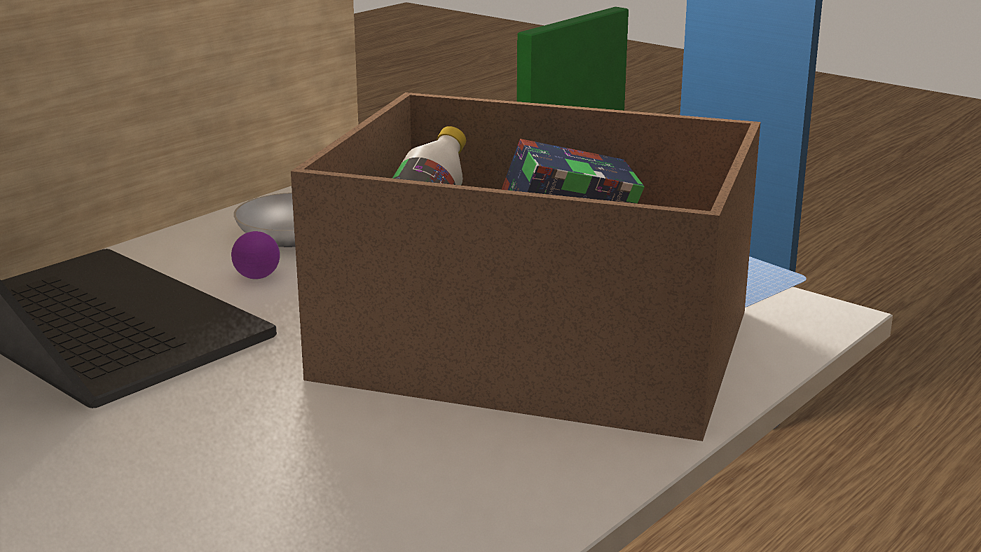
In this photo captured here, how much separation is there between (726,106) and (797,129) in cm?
17.1

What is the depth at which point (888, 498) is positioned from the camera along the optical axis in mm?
2731

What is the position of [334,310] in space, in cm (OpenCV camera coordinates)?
(-15.1, 3.4, 125.6)

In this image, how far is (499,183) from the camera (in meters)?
1.473

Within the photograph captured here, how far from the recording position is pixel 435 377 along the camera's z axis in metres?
1.249

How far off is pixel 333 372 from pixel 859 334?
1.859 ft

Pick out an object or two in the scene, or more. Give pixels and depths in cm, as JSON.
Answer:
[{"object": "laptop", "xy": [115, 326], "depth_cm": 138.5}]

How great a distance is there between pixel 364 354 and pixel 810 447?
1887 mm

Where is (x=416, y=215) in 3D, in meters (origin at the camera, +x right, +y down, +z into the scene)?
(-0.068, -0.056, 1.190)

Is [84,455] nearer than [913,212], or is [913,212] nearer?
[84,455]

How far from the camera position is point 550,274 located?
117.1 centimetres

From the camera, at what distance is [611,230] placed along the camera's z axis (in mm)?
1137

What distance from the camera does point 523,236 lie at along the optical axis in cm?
116.5

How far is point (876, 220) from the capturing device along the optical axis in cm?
428.2

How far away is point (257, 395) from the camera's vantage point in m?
1.270

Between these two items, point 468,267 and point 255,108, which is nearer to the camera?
point 468,267

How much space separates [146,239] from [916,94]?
15.700ft

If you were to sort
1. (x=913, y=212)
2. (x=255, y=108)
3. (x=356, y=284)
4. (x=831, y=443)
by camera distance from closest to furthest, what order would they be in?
(x=356, y=284), (x=255, y=108), (x=831, y=443), (x=913, y=212)
